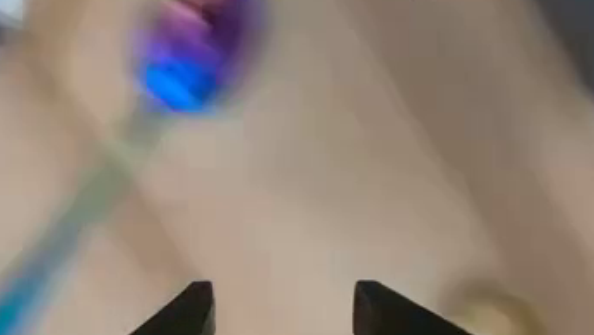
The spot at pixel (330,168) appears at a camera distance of 22.8 centimetres.
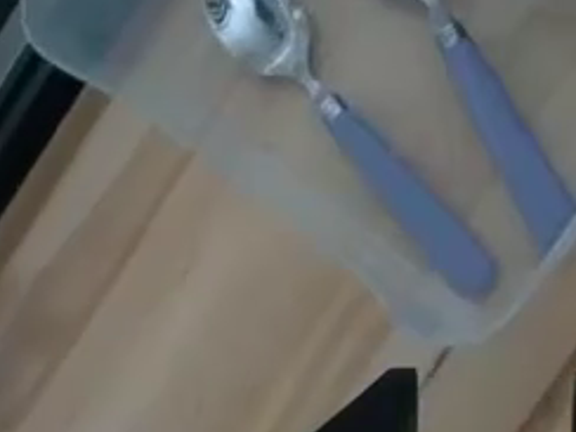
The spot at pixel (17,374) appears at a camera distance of 35.1 centimetres.
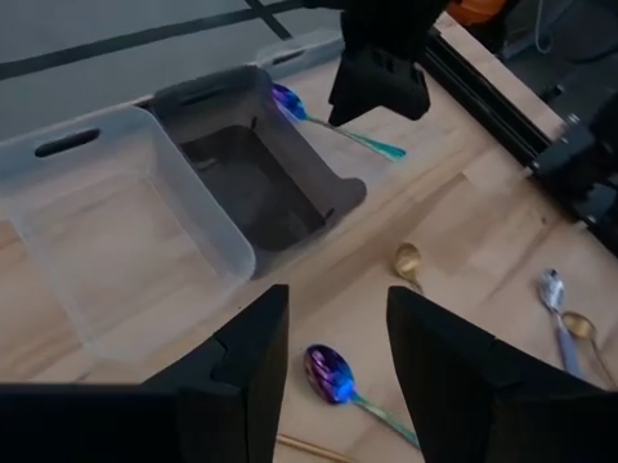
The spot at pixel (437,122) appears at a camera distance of 62.9 centimetres.
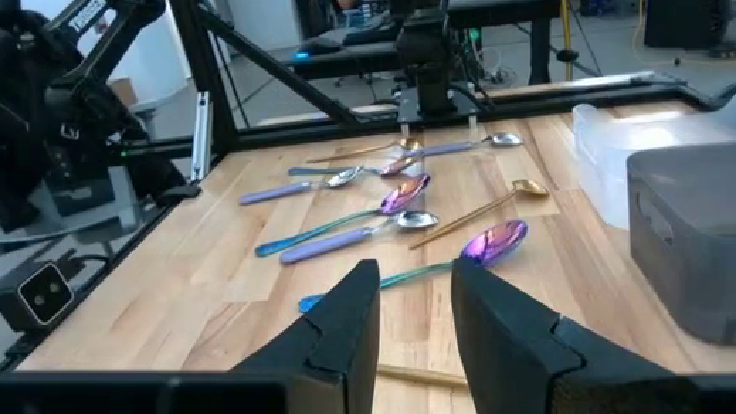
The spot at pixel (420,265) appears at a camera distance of 41.4 centimetres.
